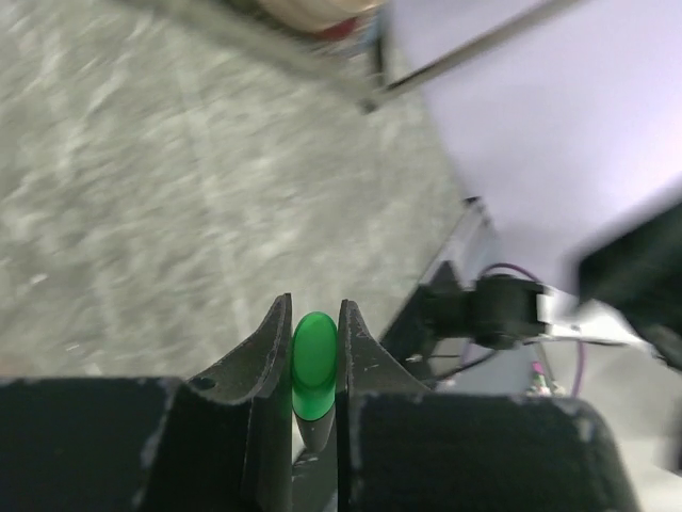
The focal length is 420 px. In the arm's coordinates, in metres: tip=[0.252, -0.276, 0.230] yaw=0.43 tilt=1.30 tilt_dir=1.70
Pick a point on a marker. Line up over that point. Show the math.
Marker: at (313, 360)
Going straight down, the gripper lands at: (110, 342)
Error right in the image ≈ -0.023 m (as if seen from straight overhead; perspective puts the point's pixel right of the landing spot)
Error up in the image ≈ -0.020 m
Image right, in the arm's axes = (cos(yaw), sin(yaw)) = (cos(0.43), sin(0.43)) = (0.909, 0.417)
Image up, in the arm's axes = (-sin(yaw), cos(yaw)) = (-0.417, 0.909)
Move = error right × image right + error up × image up = -0.023 × (0.909, 0.417) + (-0.020) × (-0.417, 0.909) = (-0.013, -0.028) m
New position = tip + move = (0.252, -0.276) + (-0.013, -0.028) = (0.239, -0.304) m
Distance to move = √((-0.013)² + (-0.028)²) = 0.031 m
Lined up already (within 0.02 m)? 0.031 ≥ 0.02, so no
